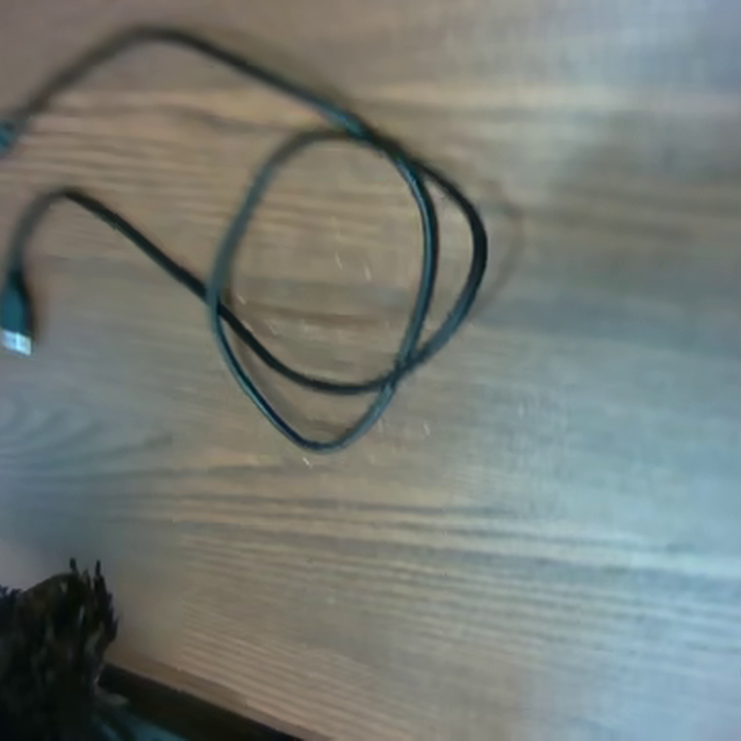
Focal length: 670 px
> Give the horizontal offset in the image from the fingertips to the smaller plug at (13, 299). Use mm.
217 to the left
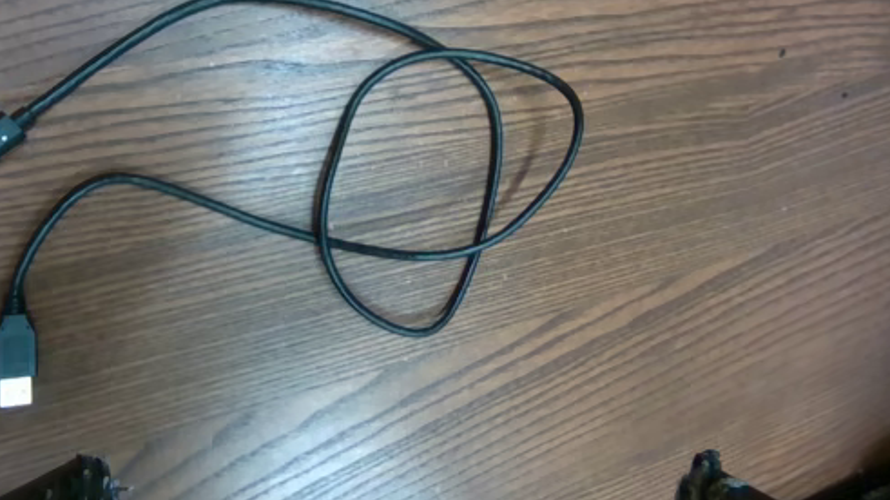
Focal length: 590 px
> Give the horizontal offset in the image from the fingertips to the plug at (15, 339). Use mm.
159 to the left
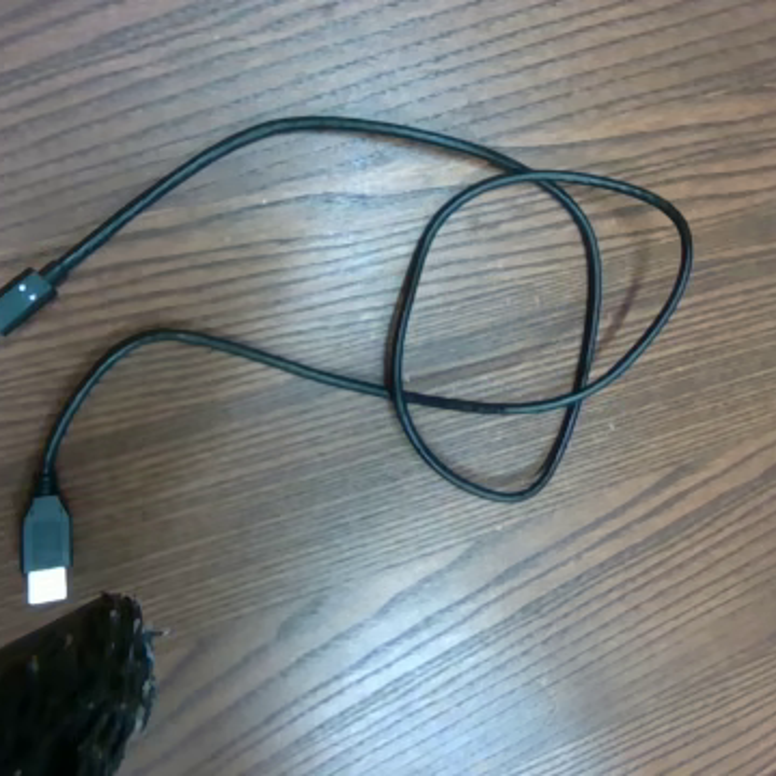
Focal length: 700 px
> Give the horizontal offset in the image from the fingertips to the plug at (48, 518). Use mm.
158 to the left
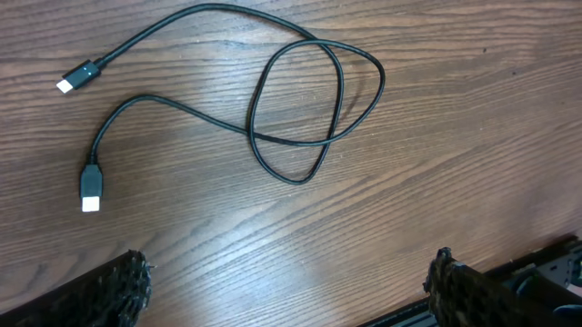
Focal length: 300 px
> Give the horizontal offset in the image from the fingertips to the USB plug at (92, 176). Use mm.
161 to the left
